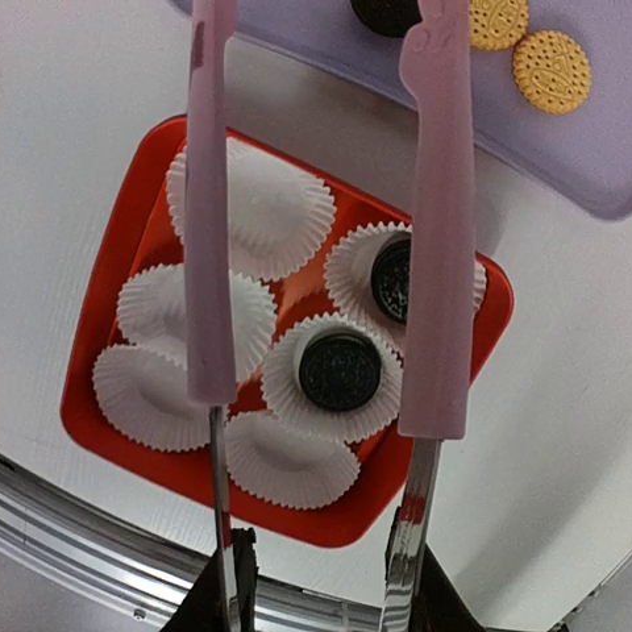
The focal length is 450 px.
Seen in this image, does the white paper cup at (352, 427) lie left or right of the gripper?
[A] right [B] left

[A]

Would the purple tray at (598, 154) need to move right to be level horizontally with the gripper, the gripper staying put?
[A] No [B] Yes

[A]

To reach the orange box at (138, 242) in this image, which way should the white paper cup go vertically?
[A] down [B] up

[B]

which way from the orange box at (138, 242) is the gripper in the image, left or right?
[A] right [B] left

[A]

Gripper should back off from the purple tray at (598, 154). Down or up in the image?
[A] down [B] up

[A]

